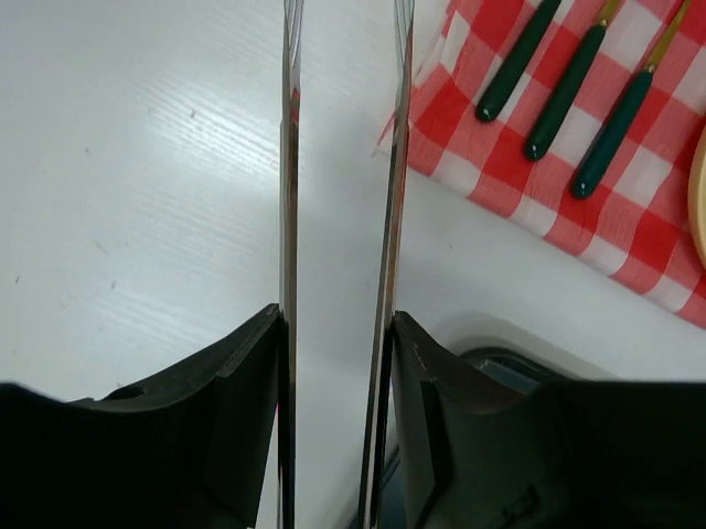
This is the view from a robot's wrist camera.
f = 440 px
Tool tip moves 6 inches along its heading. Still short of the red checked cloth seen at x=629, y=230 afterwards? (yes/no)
No.
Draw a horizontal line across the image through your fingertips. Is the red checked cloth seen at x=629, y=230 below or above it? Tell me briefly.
In the image, the red checked cloth seen at x=629, y=230 is above the fingertips.
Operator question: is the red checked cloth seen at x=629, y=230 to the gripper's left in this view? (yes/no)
No.
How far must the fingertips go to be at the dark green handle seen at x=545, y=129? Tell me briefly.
The separation between the fingertips and the dark green handle seen at x=545, y=129 measures 7.4 inches.
